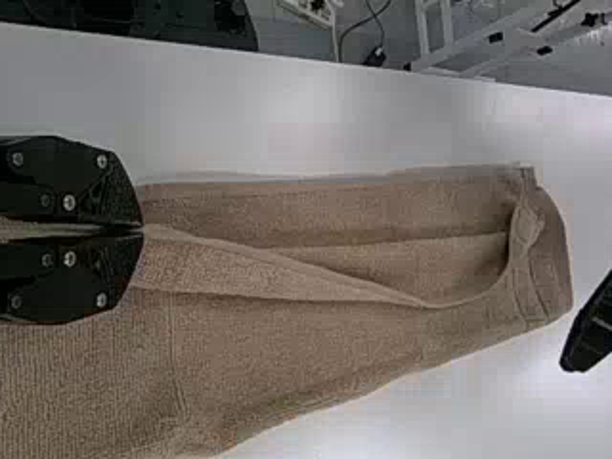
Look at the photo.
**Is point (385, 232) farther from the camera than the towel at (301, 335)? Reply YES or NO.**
YES

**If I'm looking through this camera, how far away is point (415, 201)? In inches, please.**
Looks like 13.9 in.

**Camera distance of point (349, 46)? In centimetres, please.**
It's about 143.9 cm away.

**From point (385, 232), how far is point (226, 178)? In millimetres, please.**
Just about 136 mm.

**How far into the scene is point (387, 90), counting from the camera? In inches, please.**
I'd say 14.1 in.

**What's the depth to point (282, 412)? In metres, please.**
About 0.259 m.

